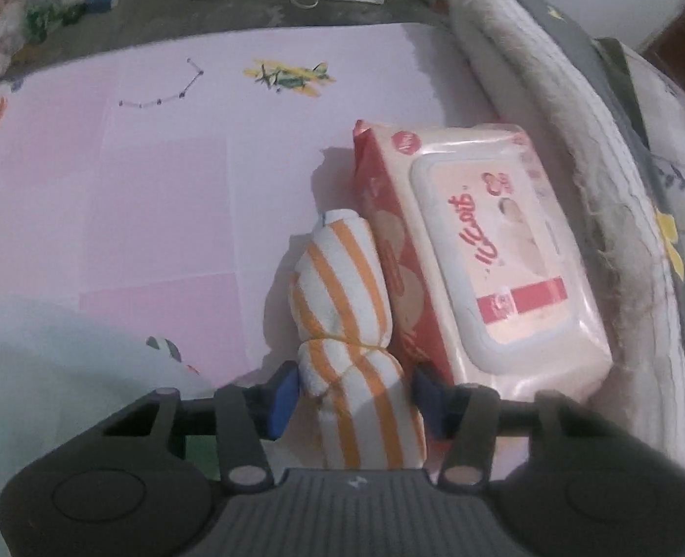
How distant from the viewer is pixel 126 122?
8.26 inches

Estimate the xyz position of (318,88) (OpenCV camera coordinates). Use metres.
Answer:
(-0.019, -0.142, 0.248)

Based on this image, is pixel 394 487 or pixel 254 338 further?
pixel 254 338

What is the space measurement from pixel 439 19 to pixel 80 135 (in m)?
1.505

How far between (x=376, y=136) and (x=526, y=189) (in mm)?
87

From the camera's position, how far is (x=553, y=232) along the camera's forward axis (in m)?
0.173

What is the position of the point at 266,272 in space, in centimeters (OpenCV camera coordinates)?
(-4.0, -0.3, 19.2)

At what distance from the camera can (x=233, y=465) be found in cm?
6.4

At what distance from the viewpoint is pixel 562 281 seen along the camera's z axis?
0.164 m

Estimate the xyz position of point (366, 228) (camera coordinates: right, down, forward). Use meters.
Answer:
(0.011, -0.024, 0.176)

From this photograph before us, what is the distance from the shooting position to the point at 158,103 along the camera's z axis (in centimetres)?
22.0

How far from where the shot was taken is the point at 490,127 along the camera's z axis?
19.6 cm

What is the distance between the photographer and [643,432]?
14.2cm

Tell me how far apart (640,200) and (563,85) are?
91 mm

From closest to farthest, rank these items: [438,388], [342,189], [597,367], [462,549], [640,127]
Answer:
[462,549] → [438,388] → [597,367] → [342,189] → [640,127]

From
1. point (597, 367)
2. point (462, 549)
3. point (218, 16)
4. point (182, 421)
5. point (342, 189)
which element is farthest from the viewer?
point (218, 16)

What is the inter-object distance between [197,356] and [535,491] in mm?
162

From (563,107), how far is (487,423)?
0.207 metres

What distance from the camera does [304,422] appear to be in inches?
6.63

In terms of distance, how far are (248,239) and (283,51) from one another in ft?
0.583

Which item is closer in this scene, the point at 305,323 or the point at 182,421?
the point at 182,421

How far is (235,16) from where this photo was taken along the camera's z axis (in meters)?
0.950

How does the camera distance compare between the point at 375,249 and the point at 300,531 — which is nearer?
the point at 300,531
